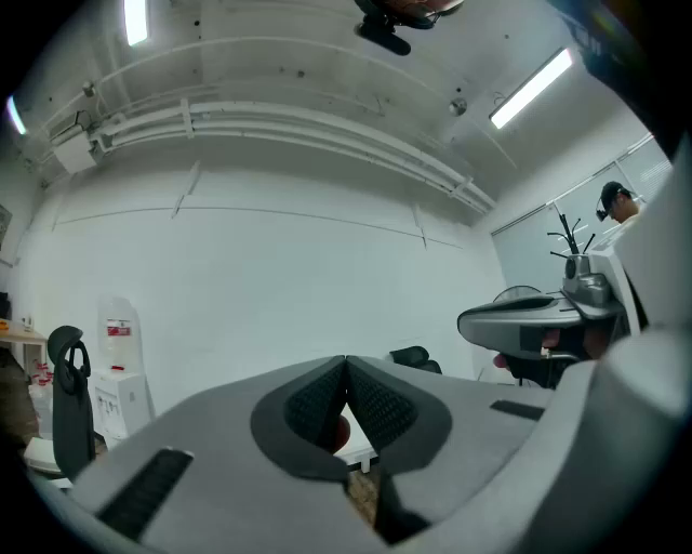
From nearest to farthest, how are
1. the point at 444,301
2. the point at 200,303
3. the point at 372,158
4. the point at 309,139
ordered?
the point at 200,303 → the point at 309,139 → the point at 372,158 → the point at 444,301

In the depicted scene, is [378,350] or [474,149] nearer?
[378,350]

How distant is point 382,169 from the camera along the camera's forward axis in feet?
6.647

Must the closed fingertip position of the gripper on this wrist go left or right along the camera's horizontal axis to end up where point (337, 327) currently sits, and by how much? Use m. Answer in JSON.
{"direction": "left", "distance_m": 0.061}

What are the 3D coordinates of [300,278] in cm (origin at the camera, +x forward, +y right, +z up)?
(121.4, -34.1, -1.4)

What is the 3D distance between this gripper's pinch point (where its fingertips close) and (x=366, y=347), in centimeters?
122.2

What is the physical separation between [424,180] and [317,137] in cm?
127.6

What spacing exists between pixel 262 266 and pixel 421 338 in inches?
59.30

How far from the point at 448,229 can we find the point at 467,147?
1.425 metres

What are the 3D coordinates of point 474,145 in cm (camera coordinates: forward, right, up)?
(172.1, 200.4, 204.1)

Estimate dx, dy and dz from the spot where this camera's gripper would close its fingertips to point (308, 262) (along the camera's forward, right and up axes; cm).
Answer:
(116.6, -29.6, 16.8)

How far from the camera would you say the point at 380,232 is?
5.317ft

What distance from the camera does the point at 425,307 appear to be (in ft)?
4.982

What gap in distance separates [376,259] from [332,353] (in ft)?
2.956

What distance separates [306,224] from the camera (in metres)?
1.373

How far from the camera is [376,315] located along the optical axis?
4.347 ft

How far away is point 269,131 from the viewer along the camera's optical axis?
1094 mm

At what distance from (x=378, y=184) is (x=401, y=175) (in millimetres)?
595

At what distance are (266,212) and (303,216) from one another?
0.324 m

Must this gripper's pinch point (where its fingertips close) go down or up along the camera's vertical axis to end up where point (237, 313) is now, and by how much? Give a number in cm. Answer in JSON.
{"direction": "down", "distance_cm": 19.8}

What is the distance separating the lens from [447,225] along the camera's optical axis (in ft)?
6.955

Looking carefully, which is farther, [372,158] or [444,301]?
[444,301]

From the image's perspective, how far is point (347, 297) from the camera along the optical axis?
129.1cm

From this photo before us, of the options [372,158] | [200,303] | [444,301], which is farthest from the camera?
[444,301]

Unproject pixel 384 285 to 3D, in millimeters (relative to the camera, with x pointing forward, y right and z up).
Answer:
(1437, 353, -75)

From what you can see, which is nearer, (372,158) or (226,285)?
(226,285)

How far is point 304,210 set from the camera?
4.634 ft
